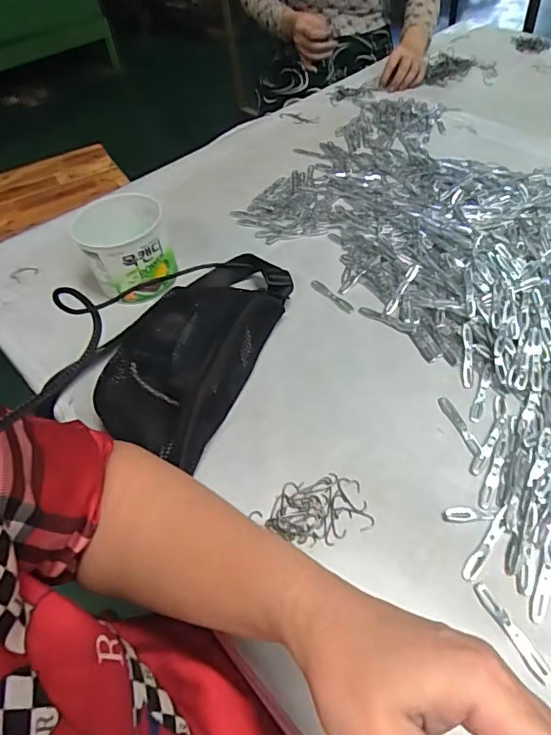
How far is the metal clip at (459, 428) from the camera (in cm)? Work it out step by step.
Edge pixels: (440, 397), (479, 454)
Physical span ≈ 6.3 cm
Span in pixels = √((479 − 440)² + (454 − 397)²) = 69 px
Focal length ≈ 510 px
Distance from the camera = focal length × physical span ÷ span in pixels = 510 × 6.3 ÷ 69 = 46.6 cm
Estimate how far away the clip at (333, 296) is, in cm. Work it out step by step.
Edge pixels: (311, 282), (353, 312)
Physical span ≈ 5.9 cm
Span in pixels = √((353 − 311)² + (312 − 282)²) = 52 px
Distance from the camera = focal length × physical span ÷ span in pixels = 510 × 5.9 ÷ 52 = 57.9 cm
